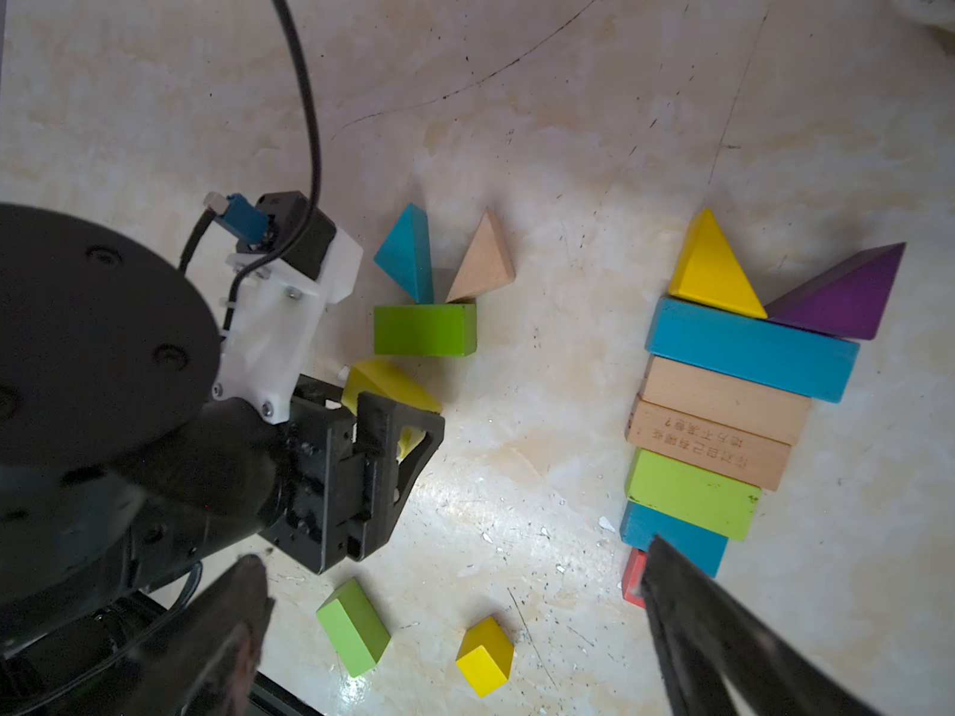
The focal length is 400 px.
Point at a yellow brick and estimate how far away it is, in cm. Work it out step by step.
Location: (484, 660)
Opposite edges: (462, 672), (509, 641)
Apparent size = √((509 − 462)² + (672 − 641)²) = 56 px
True size ≈ 3.5 cm
Depth = focal length × true size ÷ apparent size = 400 × 3.5 ÷ 56 = 25.0 cm
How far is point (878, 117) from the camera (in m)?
0.201
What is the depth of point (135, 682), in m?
0.061
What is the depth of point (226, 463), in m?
0.154
